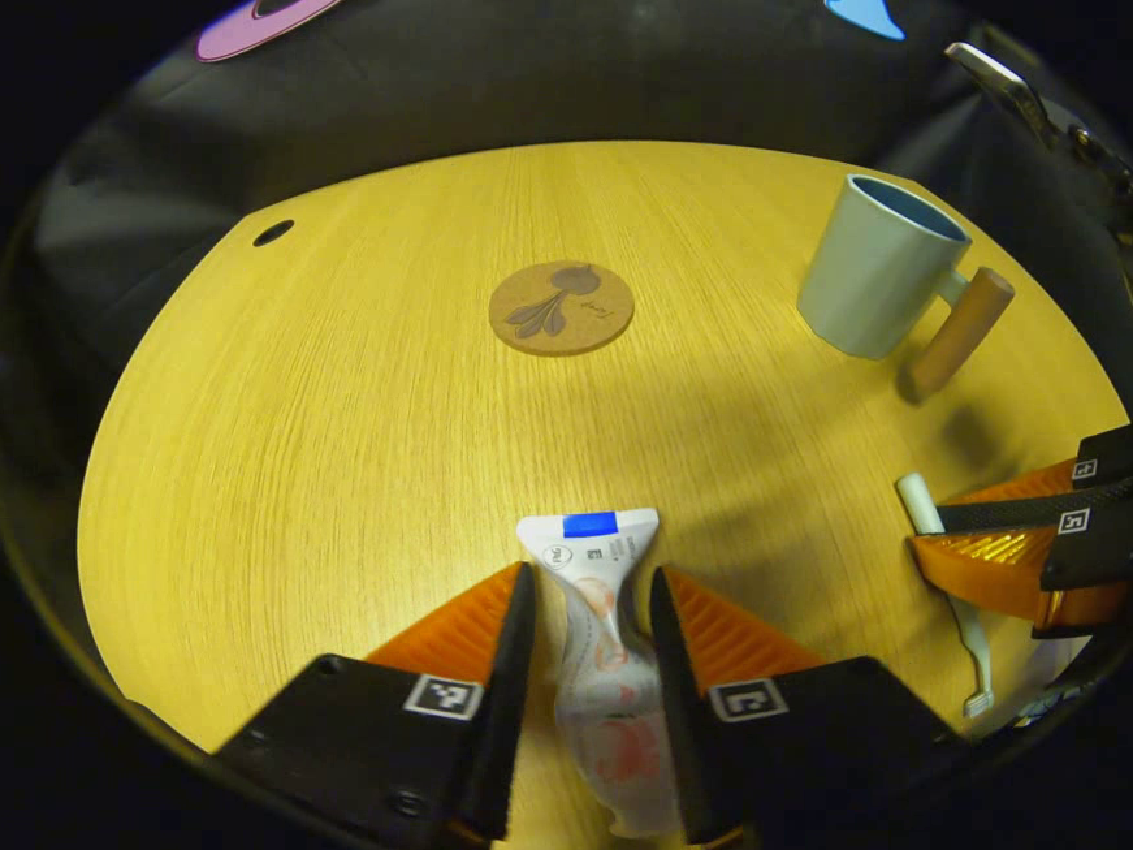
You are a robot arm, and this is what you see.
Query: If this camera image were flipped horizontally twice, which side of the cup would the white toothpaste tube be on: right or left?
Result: Left.
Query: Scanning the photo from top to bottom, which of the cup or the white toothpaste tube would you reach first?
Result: The cup.
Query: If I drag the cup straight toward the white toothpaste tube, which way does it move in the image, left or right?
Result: Left.
